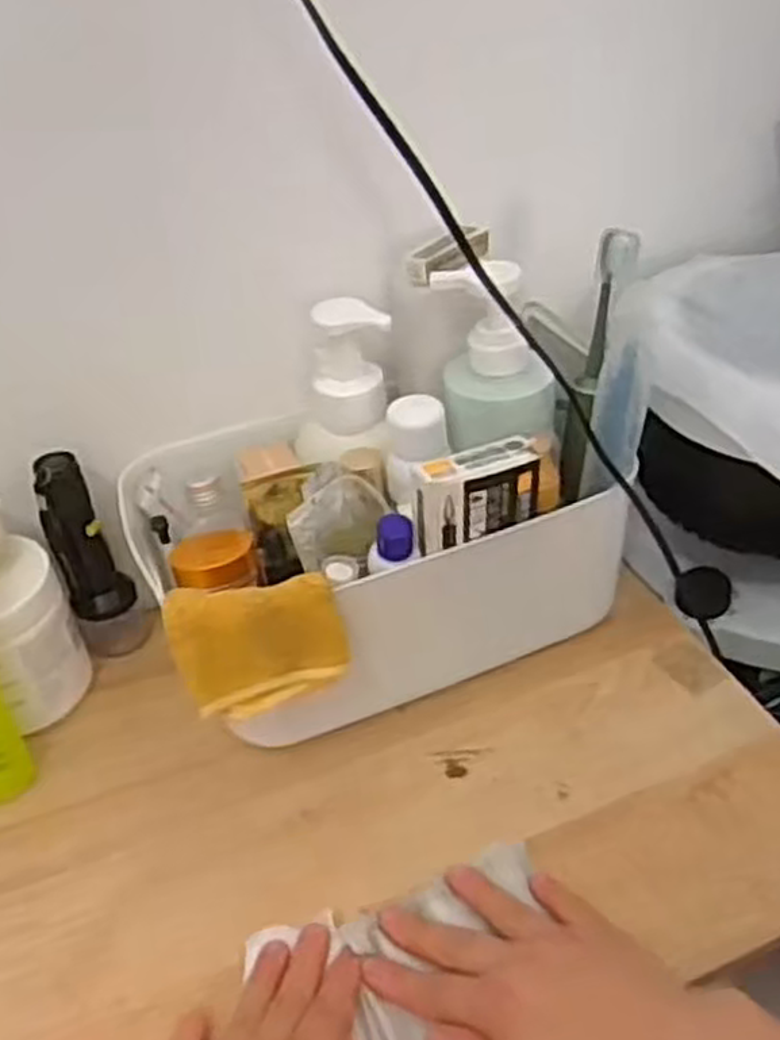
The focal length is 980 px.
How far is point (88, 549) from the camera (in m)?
0.614
